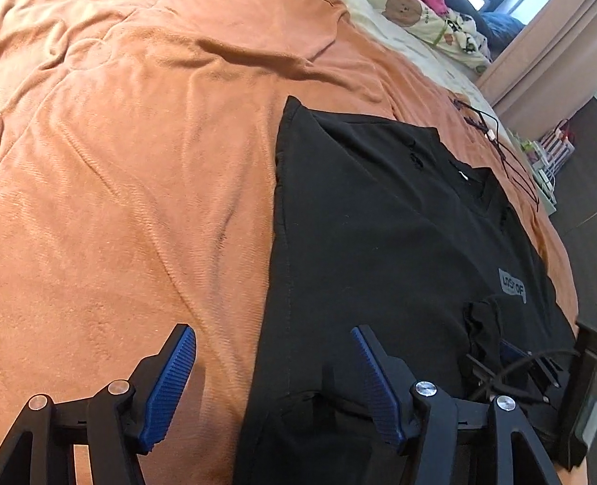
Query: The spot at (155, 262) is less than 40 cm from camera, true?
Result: yes
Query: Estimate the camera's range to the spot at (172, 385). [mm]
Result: I'd say 83 mm.
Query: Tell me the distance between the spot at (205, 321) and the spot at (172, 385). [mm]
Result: Close to 73 mm.
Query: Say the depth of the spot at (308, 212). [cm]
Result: The camera is 21.1 cm from the spot at (308, 212).
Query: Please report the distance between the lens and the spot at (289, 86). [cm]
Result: 29.1 cm, roughly.
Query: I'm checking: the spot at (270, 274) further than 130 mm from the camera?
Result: yes
